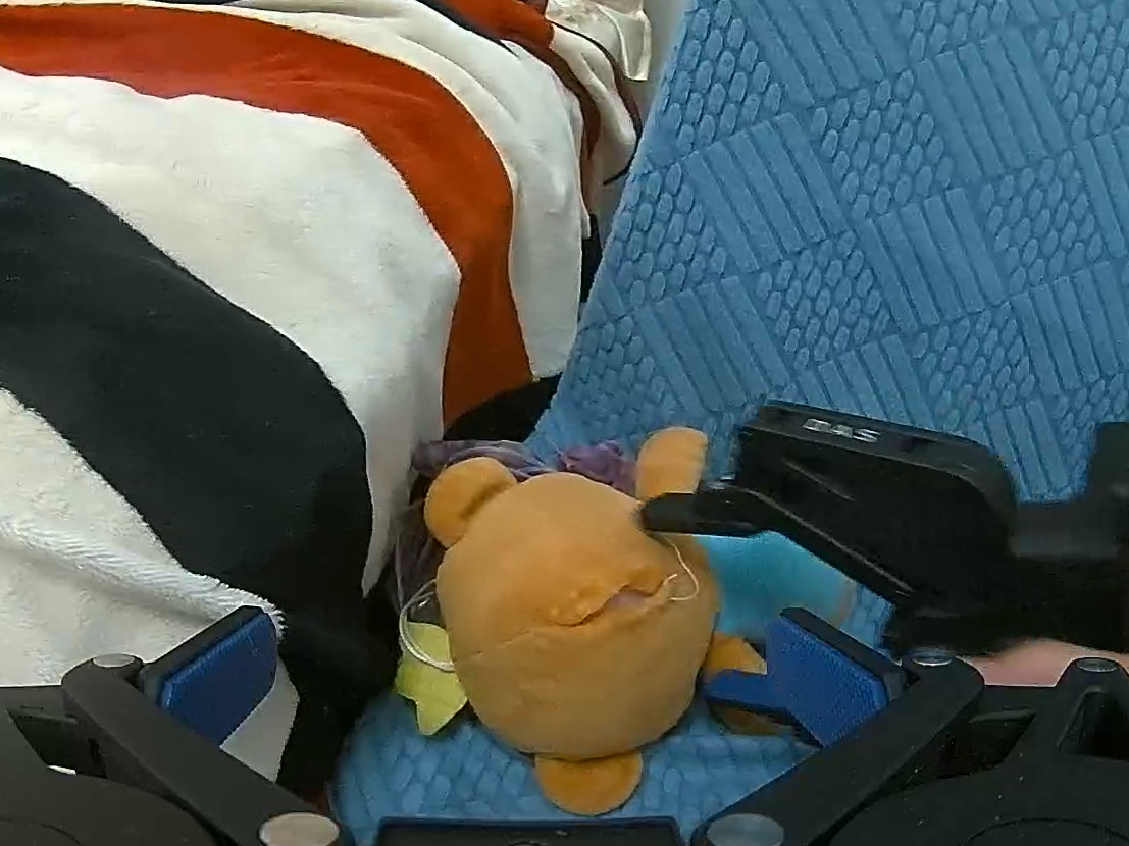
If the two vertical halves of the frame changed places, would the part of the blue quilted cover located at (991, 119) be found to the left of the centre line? yes
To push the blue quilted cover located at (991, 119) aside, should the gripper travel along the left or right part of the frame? right
